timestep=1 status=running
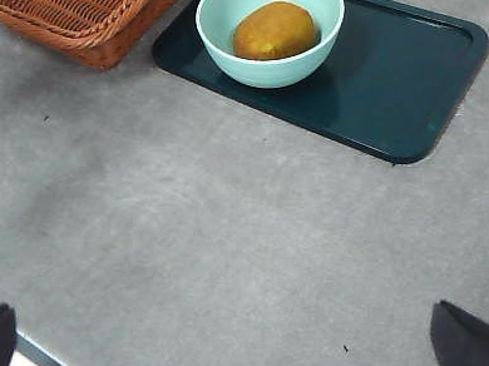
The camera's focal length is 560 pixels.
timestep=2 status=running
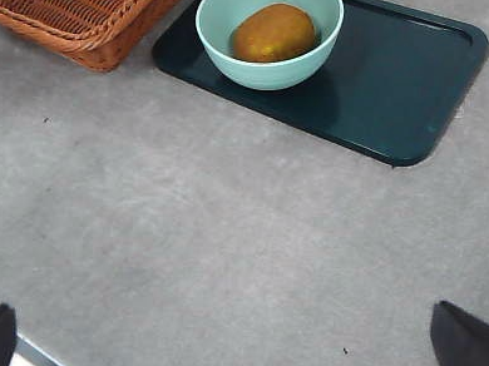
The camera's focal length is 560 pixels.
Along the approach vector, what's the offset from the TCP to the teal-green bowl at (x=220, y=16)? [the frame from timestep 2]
16.1 inches.
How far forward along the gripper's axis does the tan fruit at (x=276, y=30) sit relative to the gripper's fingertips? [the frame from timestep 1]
14.7 inches.
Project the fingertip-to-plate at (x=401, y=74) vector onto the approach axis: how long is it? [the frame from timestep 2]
14.8 inches.
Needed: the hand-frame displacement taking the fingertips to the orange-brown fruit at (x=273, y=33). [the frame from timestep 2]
Right by 1.6 inches, up by 0.8 inches, forward by 14.7 inches.
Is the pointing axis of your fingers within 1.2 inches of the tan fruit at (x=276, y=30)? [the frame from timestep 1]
No.
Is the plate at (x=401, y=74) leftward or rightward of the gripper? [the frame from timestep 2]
Right.
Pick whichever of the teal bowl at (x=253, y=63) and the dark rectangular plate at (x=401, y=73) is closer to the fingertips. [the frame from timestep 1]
The teal bowl.
